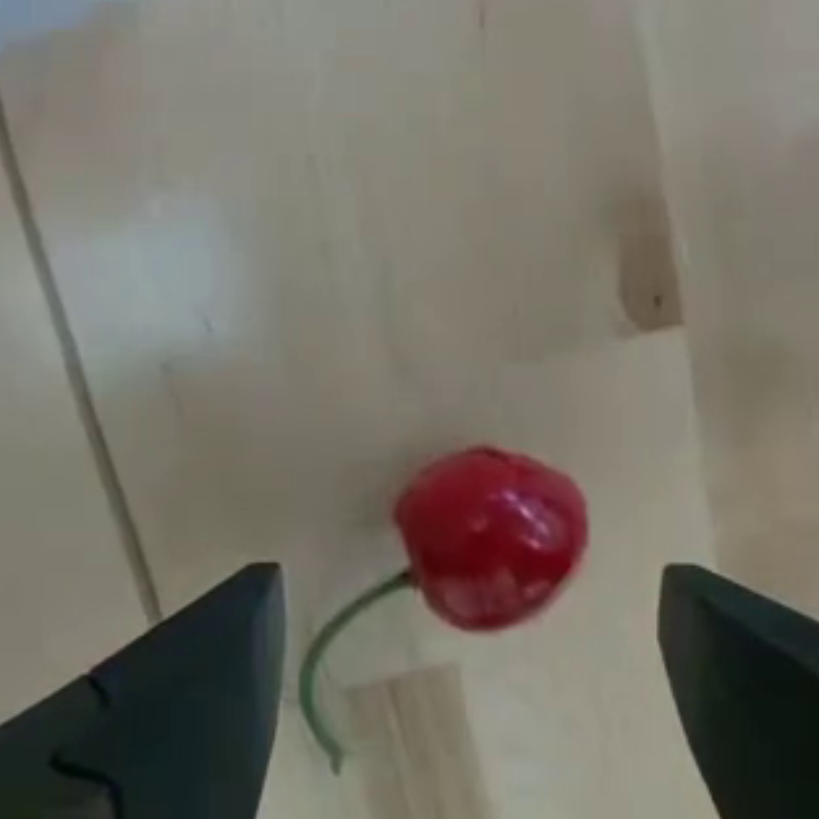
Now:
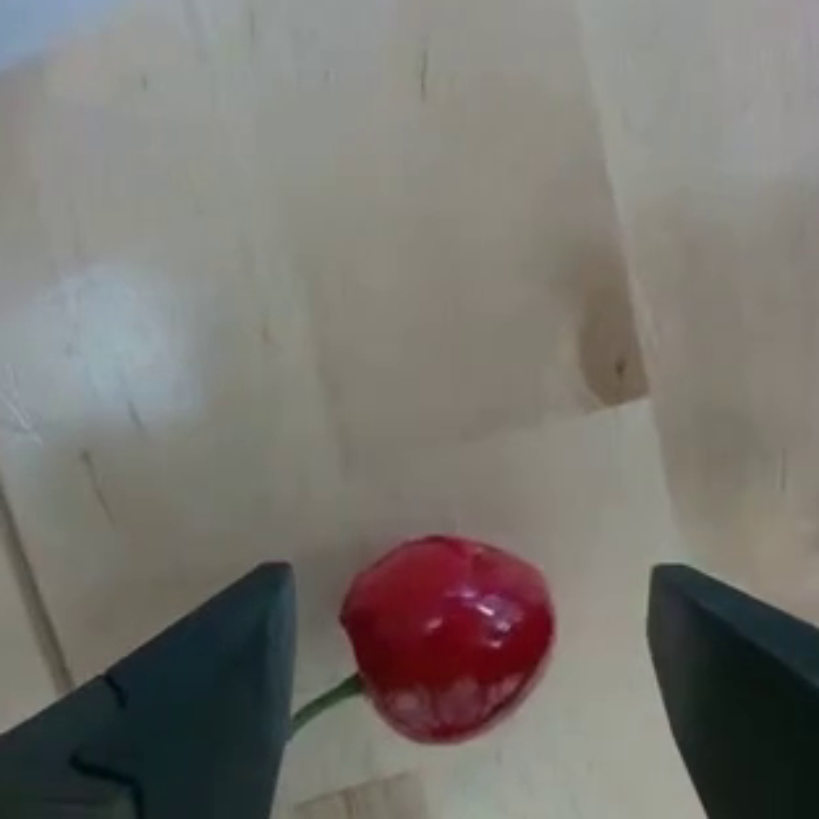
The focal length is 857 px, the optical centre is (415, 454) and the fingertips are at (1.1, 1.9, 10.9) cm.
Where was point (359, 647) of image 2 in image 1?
[411, 543]
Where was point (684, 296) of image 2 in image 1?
[720, 232]
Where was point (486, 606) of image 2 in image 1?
[527, 509]
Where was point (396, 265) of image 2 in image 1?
[449, 197]
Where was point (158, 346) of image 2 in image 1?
[229, 271]
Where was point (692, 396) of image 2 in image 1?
[723, 326]
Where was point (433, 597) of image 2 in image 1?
[478, 500]
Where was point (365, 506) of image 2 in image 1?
[418, 417]
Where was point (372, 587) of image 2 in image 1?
[423, 491]
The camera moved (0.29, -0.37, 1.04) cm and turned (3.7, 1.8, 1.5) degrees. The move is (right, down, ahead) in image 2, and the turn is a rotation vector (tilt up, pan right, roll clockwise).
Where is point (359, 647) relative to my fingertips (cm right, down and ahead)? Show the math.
In image 1: (411, 543)
Lens distortion: small
With the camera's turn undone = (411, 543) rotated by (-3.7, -1.8, -1.5) degrees = (387, 600)
Parallax in y = 600 - 647 = -47 px
Pixels from centre = 600 - 454 = 146 px
Depth = (focal length * move down - pixels from centre * move ahead) / parallax = (857 * (-0.37) - 146 * 1.04) / (-47) = (-317.09 - 151.84) / (-47) = -468.93 / (-47) = 10.0 cm
Right of the camera = (x - centre x) * depth / focal length = (359 - 415) * 10.0 / 857 = -0.7 cm
Down from the camera = (y - centre y) * depth / focal length = (647 - 454) * 10.0 / 857 = 2.3 cm
From the fingertips = (right, down, depth) - fingertips = (-0.7, 2.3, 10.0) - (1.1, 1.9, 10.9) = (-1.8, 0.4, -0.9) cm
Would the fingertips close on that exact spot? yes
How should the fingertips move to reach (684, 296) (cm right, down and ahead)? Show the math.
In image 1: (720, 232)
Lens distortion: small, but the shift is too small to rely on once the turn is undone
Depth ~ 11.6 cm
Right of the camera = (x - centre x) * depth / focal length = (684 - 415) * 11.6 / 857 = 3.6 cm
Down from the camera = (y - centre y) * depth / focal length = (296 - 454) * 11.6 / 857 = -2.1 cm
From the fingertips = (right, down, depth) - fingertips = (3.6, -2.1, 11.6) - (1.1, 1.9, 10.9) = (2.5, -4.0, 0.7) cm
Would the fingertips close on that exact spot? no
